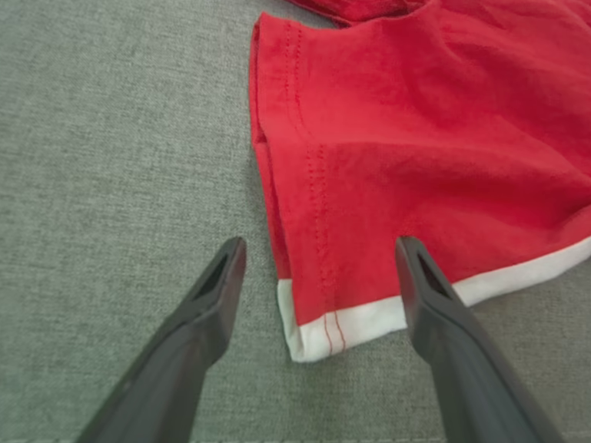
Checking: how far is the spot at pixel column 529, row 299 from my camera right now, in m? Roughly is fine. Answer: 0.14 m
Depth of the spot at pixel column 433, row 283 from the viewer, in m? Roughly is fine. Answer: 0.08 m
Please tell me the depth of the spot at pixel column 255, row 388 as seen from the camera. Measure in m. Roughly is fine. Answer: 0.10 m
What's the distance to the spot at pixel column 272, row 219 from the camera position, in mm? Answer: 119 mm
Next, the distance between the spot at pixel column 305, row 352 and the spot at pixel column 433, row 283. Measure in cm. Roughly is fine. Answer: 4 cm
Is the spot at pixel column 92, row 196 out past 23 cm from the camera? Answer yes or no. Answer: No
